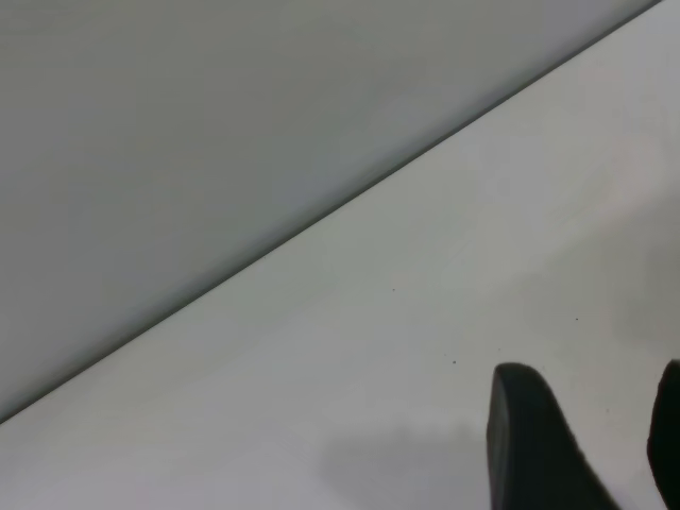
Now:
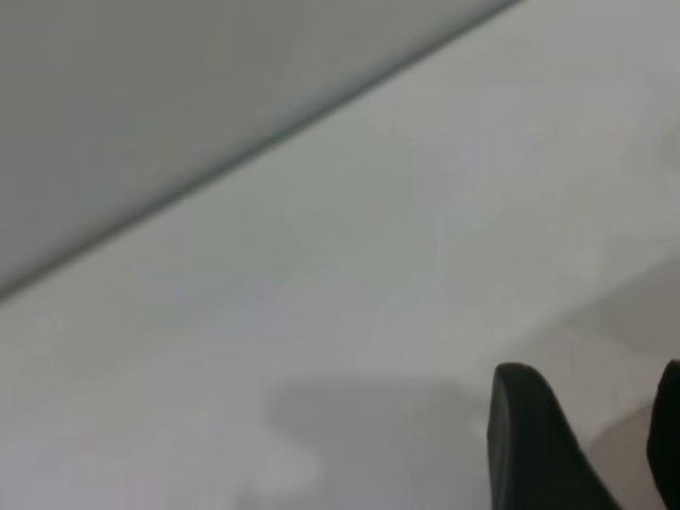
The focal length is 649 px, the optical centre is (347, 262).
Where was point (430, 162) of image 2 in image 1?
[468, 227]
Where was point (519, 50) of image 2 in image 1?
[546, 123]
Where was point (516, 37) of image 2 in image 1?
[543, 111]
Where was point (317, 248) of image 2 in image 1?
[367, 309]
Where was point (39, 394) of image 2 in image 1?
[123, 448]
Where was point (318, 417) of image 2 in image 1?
[373, 466]
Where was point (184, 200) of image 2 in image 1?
[247, 269]
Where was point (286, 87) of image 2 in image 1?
[335, 166]
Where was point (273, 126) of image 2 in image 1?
[324, 200]
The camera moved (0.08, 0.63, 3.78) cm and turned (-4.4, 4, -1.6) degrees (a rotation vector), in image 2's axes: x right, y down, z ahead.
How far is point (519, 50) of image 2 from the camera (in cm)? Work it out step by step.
Match in image 1: (546, 123)
Lens distortion: small
Corrected for the turn = (546, 123) rotated by (4.4, -4, 1.6) degrees = (505, 78)
Parallax in y = 78 − 50 = 28 px
Pixels from centre = 78 − 262 = -184 px
Depth = (focal length × move down − pixels from centre × move ahead) ÷ parallax = (649 × 0.63 − (-184) × 3.78) ÷ 28 = (408.87 − (-695.52)) ÷ 28 = 1104.39 ÷ 28 = 39.4 cm
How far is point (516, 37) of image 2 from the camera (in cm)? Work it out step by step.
Match in image 1: (543, 111)
Lens distortion: small
Corrected for the turn = (543, 111) rotated by (4.4, -4, 1.6) degrees = (503, 66)
Parallax in y = 66 − 37 = 29 px
Pixels from centre = 66 − 262 = -196 px
Depth = (focal length × move down − pixels from centre × move ahead) ÷ parallax = (649 × 0.63 − (-196) × 3.78) ÷ 29 = (408.87 − (-740.88)) ÷ 29 = 1149.75 ÷ 29 = 39.6 cm
